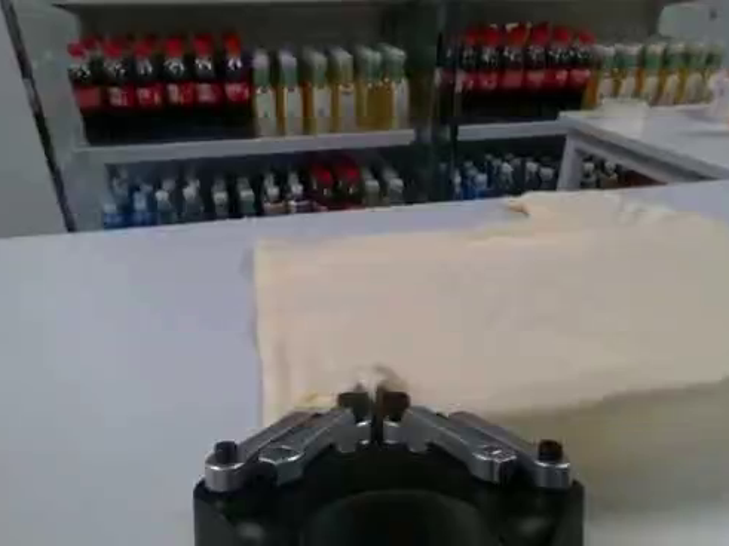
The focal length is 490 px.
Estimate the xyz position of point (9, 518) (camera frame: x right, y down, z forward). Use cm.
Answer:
(-18.1, 12.5, 23.8)

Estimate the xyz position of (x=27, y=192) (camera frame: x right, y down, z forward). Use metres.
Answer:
(-1.296, -0.311, 1.818)

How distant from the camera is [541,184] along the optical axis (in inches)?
60.09

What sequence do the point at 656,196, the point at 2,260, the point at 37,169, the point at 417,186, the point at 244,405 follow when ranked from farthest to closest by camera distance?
the point at 37,169 → the point at 417,186 → the point at 656,196 → the point at 2,260 → the point at 244,405

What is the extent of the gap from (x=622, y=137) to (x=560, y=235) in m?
0.651

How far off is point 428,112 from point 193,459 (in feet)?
3.922

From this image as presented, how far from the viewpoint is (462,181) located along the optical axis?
4.990ft

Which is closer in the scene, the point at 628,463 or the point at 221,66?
the point at 628,463

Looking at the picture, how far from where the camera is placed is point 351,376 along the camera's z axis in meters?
0.331

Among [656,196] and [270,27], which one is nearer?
[656,196]

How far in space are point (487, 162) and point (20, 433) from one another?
4.870 feet

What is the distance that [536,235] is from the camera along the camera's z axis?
1.827ft

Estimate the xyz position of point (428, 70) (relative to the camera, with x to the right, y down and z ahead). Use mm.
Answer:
(162, -519, 1269)

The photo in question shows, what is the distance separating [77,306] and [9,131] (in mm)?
1749

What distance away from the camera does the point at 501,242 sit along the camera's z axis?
533 mm

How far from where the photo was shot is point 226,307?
0.422m

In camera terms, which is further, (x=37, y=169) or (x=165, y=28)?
(x=37, y=169)

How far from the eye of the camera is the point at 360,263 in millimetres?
490

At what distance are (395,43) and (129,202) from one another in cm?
90.1

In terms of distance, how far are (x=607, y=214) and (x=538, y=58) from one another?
97.6 cm

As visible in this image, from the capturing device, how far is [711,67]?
152.4 cm

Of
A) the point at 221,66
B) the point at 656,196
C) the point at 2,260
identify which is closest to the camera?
the point at 2,260

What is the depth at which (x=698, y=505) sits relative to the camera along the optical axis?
257 mm
